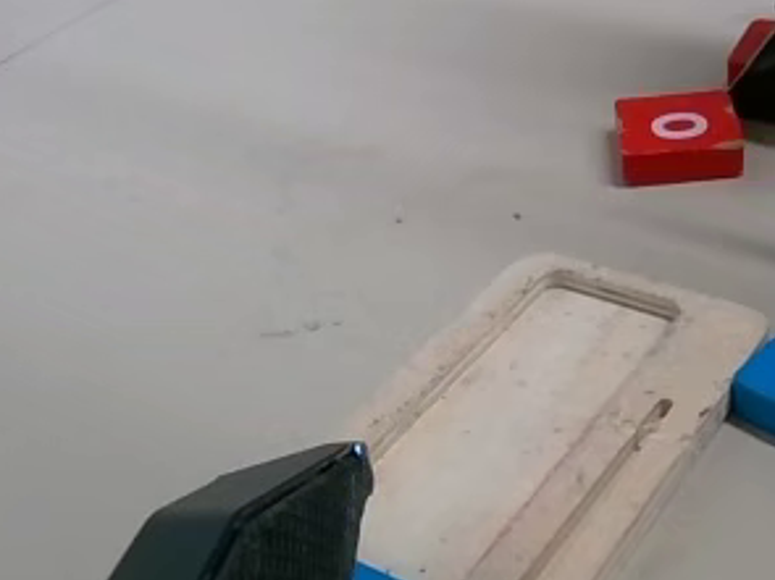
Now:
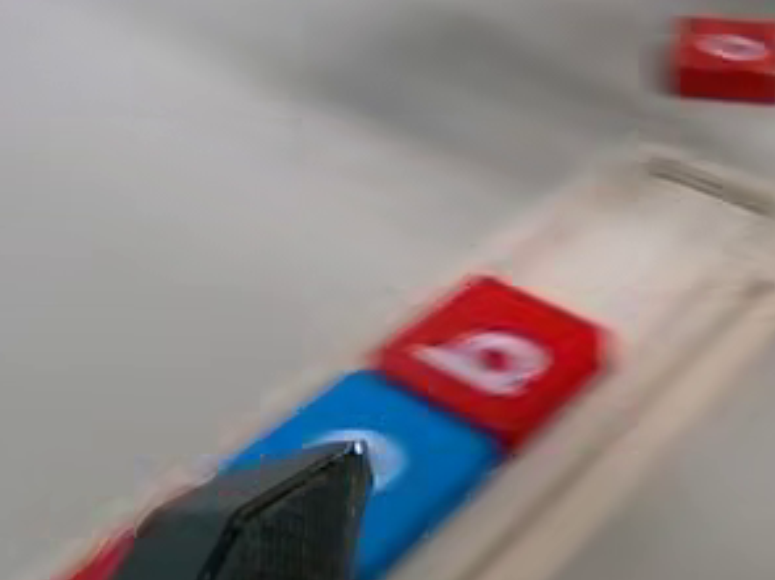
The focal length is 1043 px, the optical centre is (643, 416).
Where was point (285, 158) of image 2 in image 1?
[185, 315]
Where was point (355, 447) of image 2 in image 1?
on the gripper
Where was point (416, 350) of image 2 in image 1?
hidden
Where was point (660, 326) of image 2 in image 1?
[566, 458]
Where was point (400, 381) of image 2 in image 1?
hidden
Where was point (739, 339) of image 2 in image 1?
[648, 467]
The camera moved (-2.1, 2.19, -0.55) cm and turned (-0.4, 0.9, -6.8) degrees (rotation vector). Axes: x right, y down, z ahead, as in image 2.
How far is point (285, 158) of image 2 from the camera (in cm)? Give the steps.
Same point in image 1: (185, 315)
Lens distortion: small
With the camera's turn undone = (185, 315) rotated by (0.4, -0.9, 6.8) degrees = (181, 252)
Parallax in x = 181 - 285 = -104 px
Pixels from centre = 181 - 643 = -462 px
Depth = (focal length * move right - pixels from centre * move ahead) / parallax = (1043 * (-2.1) - (-462) * (-0.55)) / (-104) = (-2190.3 - 254.1) / (-104) = -2444.4 / (-104) = 23.5 cm
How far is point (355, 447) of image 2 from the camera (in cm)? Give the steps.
Same point in image 1: it moves with the camera, so can't triangulate
Estimated depth: about 10.0 cm
